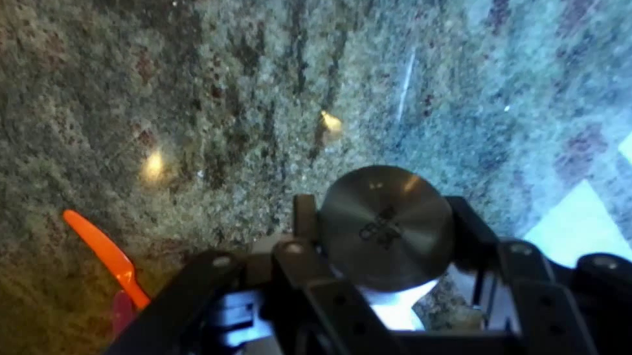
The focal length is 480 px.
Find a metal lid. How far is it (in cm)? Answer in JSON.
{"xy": [385, 212], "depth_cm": 15.0}
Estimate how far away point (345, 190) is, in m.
0.154
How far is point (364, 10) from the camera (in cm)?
26.4
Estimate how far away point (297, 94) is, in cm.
29.8
